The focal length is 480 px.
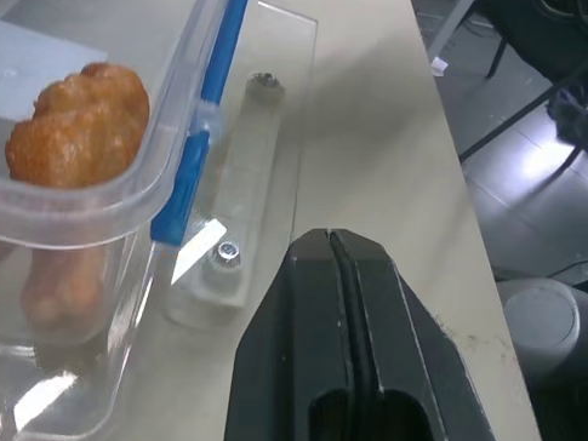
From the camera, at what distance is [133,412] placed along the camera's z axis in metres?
0.139

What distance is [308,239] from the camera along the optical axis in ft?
0.287

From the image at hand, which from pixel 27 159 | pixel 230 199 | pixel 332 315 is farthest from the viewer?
pixel 230 199

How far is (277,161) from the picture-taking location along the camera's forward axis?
215mm

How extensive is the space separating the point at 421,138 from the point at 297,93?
7.1 cm

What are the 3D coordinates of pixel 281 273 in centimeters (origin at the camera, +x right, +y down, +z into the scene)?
(-0.2, 0.8, 7.6)

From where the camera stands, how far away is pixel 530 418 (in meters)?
0.176

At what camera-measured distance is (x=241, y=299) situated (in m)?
0.169

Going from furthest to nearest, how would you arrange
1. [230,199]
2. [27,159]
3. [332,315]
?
[230,199] > [27,159] > [332,315]

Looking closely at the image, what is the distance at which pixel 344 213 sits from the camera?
0.207 metres

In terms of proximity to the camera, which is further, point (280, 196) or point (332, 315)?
point (280, 196)

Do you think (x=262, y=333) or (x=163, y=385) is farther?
(x=163, y=385)

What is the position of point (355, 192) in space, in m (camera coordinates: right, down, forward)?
(0.028, -0.013, 0.217)

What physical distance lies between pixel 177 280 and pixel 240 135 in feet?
0.264

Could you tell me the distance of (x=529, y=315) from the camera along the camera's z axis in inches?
15.87

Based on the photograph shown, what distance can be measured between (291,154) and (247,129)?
0.024 metres

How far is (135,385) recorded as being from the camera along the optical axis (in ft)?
0.470

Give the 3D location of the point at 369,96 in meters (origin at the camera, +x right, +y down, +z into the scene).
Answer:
(0.042, -0.070, 0.266)

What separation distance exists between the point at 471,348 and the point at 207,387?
10.3 cm

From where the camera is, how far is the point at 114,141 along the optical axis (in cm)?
14.3

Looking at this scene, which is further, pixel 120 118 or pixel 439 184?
pixel 439 184

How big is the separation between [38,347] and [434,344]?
124 millimetres

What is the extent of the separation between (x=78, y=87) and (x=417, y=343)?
0.439 ft
